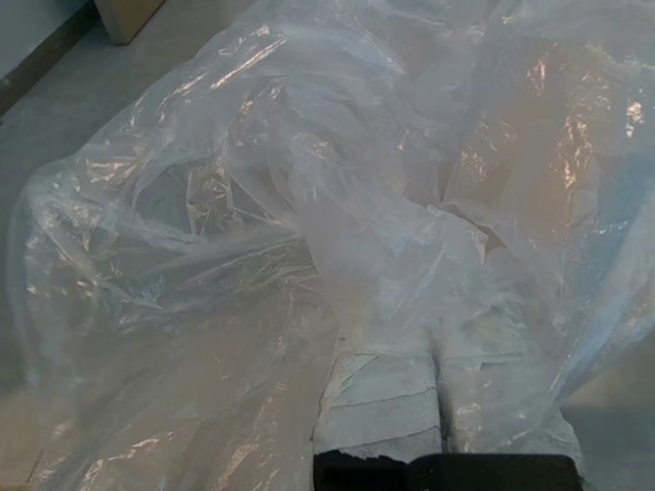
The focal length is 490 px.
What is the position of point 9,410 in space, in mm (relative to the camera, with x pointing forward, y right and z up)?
(822, -500, -262)

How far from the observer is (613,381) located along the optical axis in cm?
74.0

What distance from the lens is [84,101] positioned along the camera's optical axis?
1495mm

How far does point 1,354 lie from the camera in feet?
2.949

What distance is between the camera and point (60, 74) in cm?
162.9

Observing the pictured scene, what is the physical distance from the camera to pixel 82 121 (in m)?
1.420

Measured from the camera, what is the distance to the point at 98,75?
5.270ft

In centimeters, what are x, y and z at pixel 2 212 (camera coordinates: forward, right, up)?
(117.0, -72.2, 7.4)

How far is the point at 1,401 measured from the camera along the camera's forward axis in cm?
83.4

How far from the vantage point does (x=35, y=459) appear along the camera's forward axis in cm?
75.9

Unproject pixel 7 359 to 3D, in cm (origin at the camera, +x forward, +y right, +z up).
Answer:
(89.0, -54.4, -19.6)

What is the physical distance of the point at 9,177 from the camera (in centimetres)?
126.1

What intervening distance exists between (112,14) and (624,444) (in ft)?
5.975
